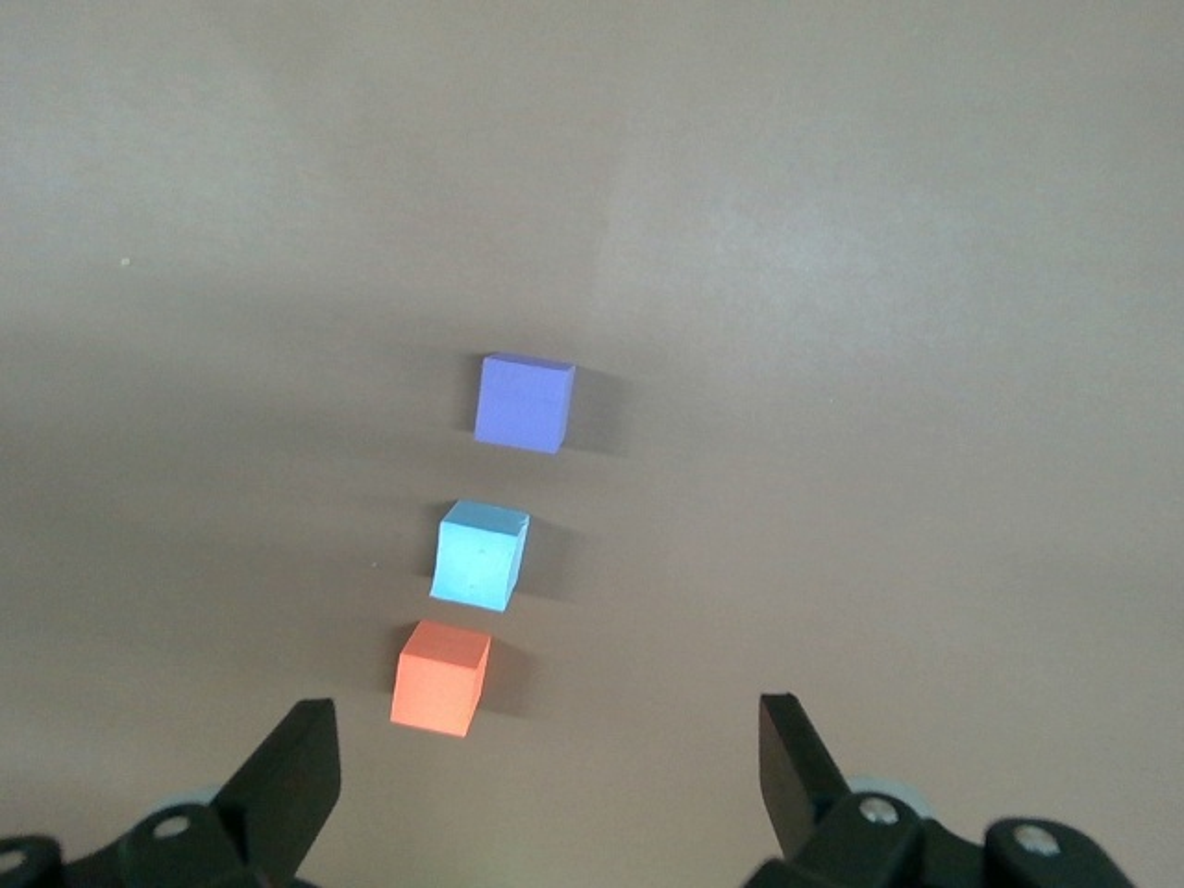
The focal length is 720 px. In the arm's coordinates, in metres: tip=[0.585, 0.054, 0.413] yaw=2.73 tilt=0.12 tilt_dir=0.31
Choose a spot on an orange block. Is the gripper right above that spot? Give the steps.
Orange block: at (441, 661)
Going straight down, the gripper lands at: (622, 423)
Gap right in the picture ~ -0.141 m
Gap up in the picture ~ -0.182 m
Picture right, in the arm's axes = (cos(yaw), sin(yaw)) = (cos(2.73), sin(2.73)) = (-0.916, 0.400)
Picture up, in the arm's axes = (-sin(yaw), cos(yaw)) = (-0.400, -0.916)
Move = gap right * picture right + gap up * picture up = -0.141 * (-0.916, 0.400) + (-0.182) * (-0.400, -0.916) = (0.202, 0.110) m
Target = tip + move = (0.585, 0.054) + (0.202, 0.110) = (0.787, 0.164) m
Distance to move = sqrt(0.202**2 + 0.110**2) = 0.230 m
Lined up (within 0.02 m)? 0.230 >= 0.02, so no
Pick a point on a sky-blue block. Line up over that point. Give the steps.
Sky-blue block: at (483, 537)
Going straight down, the gripper lands at: (622, 423)
Gap right in the picture ~ -0.101 m
Gap up in the picture ~ -0.078 m
Picture right, in the arm's axes = (cos(yaw), sin(yaw)) = (cos(2.73), sin(2.73)) = (-0.916, 0.400)
Picture up, in the arm's axes = (-sin(yaw), cos(yaw)) = (-0.400, -0.916)
Move = gap right * picture right + gap up * picture up = -0.101 * (-0.916, 0.400) + (-0.078) * (-0.400, -0.916) = (0.124, 0.031) m
Target = tip + move = (0.585, 0.054) + (0.124, 0.031) = (0.709, 0.085) m
Distance to move = sqrt(0.124**2 + 0.031**2) = 0.128 m
Lined up before the move (within 0.02 m)? 0.128 >= 0.02, so no
